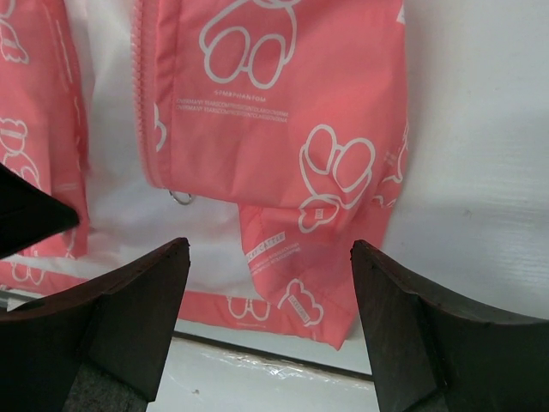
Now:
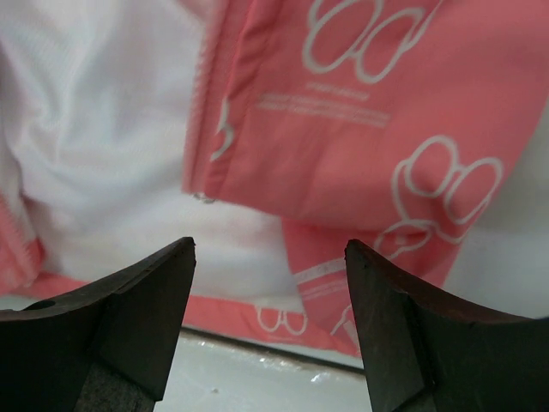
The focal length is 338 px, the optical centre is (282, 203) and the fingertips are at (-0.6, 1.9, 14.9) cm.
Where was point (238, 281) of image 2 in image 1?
[212, 273]
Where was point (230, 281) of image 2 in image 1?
[205, 272]
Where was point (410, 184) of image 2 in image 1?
[310, 164]
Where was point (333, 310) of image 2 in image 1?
[275, 283]
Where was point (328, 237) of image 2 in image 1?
[266, 218]
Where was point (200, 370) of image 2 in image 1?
[180, 369]
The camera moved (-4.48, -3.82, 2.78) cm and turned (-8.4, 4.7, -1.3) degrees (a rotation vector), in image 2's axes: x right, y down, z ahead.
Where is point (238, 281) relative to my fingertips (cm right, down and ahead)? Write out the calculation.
In image 1: (212, 273)
Lens distortion: small
With the camera's turn undone = (212, 273) rotated by (8.4, -4.7, 1.3) degrees = (183, 221)
Shift in y = 221 - 281 = -60 px
Pixels from centre = 221 - 203 = 18 px
Depth = (focal length × move down - pixels from centre × move ahead) / shift = (338 × (-3.82) - 18 × 2.78) / (-60) = (-1291.16 - 50.04) / (-60) = -1341.2 / (-60) = 22.4 cm
Right of the camera = (x - centre x) × depth / focal length = (238 - 282) × 22.4 / 338 = -2.9 cm
Down from the camera = (y - centre y) × depth / focal length = (281 - 203) × 22.4 / 338 = 5.2 cm
Offset = (right, down, depth) - fingertips = (-2.9, 5.2, 22.4) - (-0.6, 1.9, 14.9) = (-2.3, 3.3, 7.5) cm
Between the fingers? no
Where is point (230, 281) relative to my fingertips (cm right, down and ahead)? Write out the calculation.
In image 1: (205, 272)
Lens distortion: small
With the camera's turn undone = (205, 272) rotated by (8.4, -4.7, 1.3) degrees = (176, 220)
Shift in y = 220 - 281 = -61 px
Pixels from centre = 220 - 203 = 17 px
Depth = (focal length × move down - pixels from centre × move ahead) / shift = (338 × (-3.82) - 17 × 2.78) / (-61) = (-1291.16 - 47.26) / (-61) = -1338.42 / (-61) = 21.9 cm
Right of the camera = (x - centre x) × depth / focal length = (230 - 282) × 21.9 / 338 = -3.4 cm
Down from the camera = (y - centre y) × depth / focal length = (281 - 203) × 21.9 / 338 = 5.1 cm
Offset = (right, down, depth) - fingertips = (-3.4, 5.1, 21.9) - (-0.6, 1.9, 14.9) = (-2.8, 3.2, 7.0) cm
Between the fingers? no
